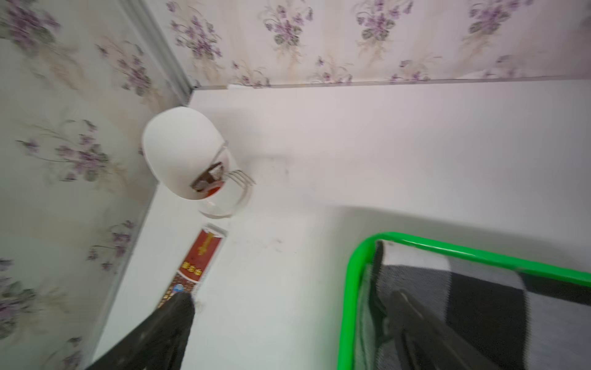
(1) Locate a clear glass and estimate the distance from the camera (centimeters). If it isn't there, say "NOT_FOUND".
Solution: NOT_FOUND
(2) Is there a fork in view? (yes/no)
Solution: yes
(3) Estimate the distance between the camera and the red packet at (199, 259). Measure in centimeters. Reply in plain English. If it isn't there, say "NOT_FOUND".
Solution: Roughly 38.5 cm from the viewpoint.
